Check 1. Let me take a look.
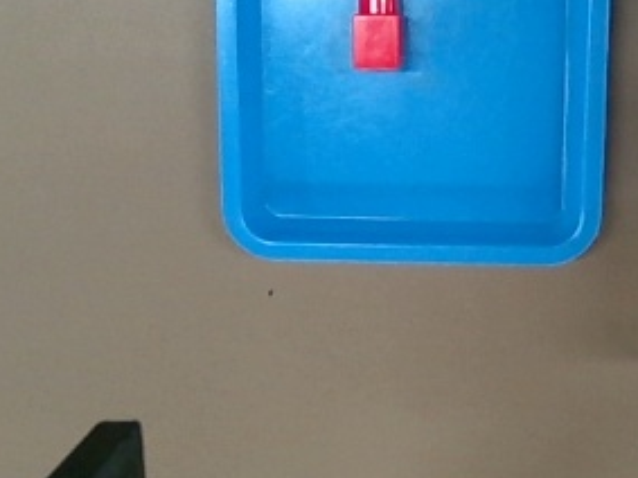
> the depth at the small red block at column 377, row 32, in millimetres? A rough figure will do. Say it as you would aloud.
Five hundred seventy-nine millimetres.
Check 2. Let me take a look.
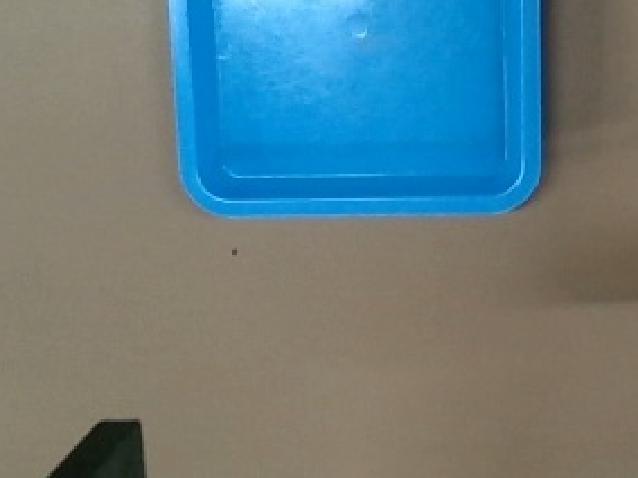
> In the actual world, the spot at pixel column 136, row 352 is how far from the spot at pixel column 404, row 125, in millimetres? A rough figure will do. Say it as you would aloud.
Two hundred eighty-four millimetres.
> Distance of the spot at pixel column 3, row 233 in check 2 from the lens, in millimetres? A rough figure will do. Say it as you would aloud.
Seven hundred thirty-four millimetres.
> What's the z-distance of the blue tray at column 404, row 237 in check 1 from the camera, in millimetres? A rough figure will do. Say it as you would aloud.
Six hundred twenty-nine millimetres.
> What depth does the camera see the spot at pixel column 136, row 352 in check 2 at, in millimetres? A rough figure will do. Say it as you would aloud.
Seven hundred thirty-nine millimetres.
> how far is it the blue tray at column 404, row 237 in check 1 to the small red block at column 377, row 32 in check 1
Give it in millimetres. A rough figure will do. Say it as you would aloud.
One hundred forty-eight millimetres.
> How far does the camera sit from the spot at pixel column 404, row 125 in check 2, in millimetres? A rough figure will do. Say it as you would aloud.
Six hundred fifty-three millimetres.
